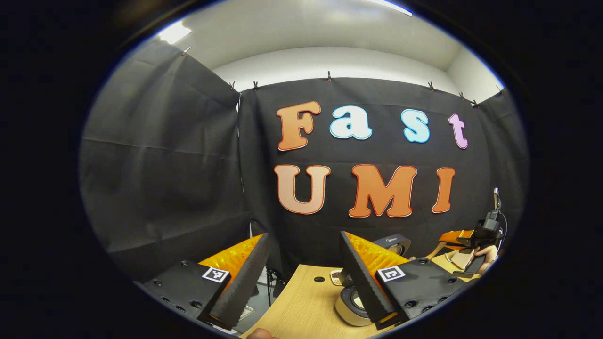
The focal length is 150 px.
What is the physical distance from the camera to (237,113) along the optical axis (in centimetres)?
91.2

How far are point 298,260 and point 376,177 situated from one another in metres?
0.782

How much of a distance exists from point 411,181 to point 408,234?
34.0 cm

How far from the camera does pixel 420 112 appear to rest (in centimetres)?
62.0

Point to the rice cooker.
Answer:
(351, 306)

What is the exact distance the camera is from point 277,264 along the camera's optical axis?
2.927 feet

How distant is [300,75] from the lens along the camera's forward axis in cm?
83.2

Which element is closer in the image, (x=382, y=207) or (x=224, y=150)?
(x=382, y=207)

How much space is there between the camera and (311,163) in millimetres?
784

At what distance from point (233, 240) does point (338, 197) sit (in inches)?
25.73

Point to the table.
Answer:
[301, 306]

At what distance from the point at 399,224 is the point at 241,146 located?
107.3 cm

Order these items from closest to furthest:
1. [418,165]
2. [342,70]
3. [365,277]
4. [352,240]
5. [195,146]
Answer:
[365,277], [352,240], [195,146], [418,165], [342,70]

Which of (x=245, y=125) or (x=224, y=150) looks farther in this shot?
(x=245, y=125)

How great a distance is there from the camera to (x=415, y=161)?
2.070 feet

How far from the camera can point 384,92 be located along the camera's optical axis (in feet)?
2.251

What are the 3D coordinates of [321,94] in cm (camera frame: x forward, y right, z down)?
(78.9, 11.9, -52.4)

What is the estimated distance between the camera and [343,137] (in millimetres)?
744

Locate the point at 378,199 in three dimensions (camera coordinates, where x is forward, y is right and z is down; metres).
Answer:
(0.672, 0.382, 0.163)
